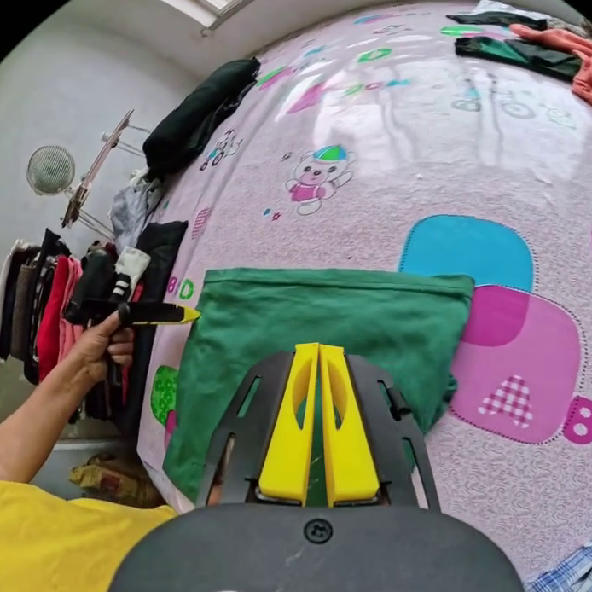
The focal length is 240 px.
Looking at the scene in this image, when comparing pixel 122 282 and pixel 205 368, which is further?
pixel 122 282

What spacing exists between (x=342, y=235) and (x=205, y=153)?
0.798 meters

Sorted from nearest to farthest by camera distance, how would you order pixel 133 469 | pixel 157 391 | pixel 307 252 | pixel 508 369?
pixel 508 369 < pixel 307 252 < pixel 157 391 < pixel 133 469

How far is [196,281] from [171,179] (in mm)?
802

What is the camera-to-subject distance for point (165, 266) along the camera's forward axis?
24.13 inches

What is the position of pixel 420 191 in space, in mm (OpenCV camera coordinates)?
(158, -144, 281)

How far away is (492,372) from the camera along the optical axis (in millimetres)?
174

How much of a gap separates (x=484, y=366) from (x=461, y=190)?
21.4 cm

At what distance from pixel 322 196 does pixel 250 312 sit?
0.704 feet

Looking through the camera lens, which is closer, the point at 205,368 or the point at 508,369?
the point at 508,369

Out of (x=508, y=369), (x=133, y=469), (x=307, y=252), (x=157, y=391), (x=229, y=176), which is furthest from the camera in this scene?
(x=133, y=469)

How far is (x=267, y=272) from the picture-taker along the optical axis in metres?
0.380

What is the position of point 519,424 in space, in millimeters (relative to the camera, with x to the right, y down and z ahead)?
(211, 108, 140)

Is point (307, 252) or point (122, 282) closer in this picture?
point (307, 252)

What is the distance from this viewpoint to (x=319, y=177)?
0.394 metres

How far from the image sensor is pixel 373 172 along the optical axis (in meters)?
0.335

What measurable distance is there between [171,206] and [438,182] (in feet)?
2.923

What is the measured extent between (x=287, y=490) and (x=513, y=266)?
0.934 feet

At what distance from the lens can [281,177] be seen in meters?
0.452

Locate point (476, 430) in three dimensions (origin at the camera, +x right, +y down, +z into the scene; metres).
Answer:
(0.173, 0.119, 0.163)

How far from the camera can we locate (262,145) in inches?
21.88

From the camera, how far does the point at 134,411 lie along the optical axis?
0.526 m

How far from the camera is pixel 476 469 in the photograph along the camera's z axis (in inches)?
5.80
